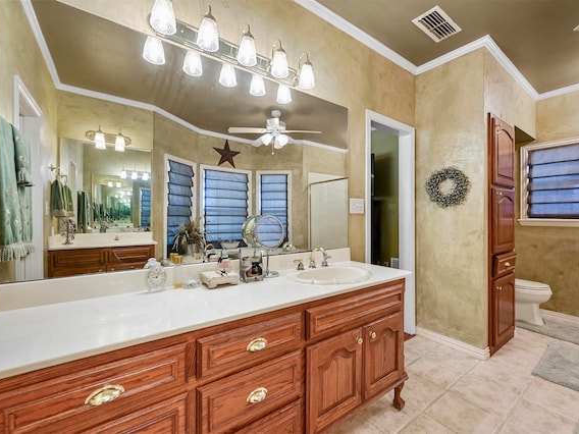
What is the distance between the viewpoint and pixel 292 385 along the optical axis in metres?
1.17

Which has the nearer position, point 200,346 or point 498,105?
point 200,346

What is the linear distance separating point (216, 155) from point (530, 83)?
353cm

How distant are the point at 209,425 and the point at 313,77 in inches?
75.6

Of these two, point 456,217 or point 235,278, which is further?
point 456,217

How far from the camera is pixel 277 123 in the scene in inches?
70.6

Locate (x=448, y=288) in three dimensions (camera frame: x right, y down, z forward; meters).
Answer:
(1.47, 0.66, 2.45)

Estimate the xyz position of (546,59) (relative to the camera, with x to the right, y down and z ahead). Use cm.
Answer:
(242, -148, 244)

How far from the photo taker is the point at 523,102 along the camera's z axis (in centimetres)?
289

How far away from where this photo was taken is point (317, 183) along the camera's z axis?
6.45 ft

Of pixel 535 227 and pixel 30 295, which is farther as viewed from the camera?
pixel 535 227

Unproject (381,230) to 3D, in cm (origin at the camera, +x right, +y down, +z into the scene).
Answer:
(117, 17, 338)

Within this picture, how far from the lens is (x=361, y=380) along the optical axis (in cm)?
145

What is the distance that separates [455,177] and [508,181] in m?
0.55

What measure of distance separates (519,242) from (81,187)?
4.40 metres

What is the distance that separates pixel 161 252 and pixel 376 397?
1.42m

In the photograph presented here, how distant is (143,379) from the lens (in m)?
0.84

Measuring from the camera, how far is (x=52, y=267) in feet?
3.93

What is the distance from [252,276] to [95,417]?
0.82 meters

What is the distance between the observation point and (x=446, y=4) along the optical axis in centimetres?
187

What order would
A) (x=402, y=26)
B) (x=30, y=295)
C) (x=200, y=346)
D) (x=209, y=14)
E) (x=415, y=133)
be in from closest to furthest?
(x=200, y=346) < (x=30, y=295) < (x=209, y=14) < (x=402, y=26) < (x=415, y=133)

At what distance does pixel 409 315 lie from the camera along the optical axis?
2695 millimetres

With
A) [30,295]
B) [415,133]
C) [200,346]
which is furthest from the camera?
[415,133]
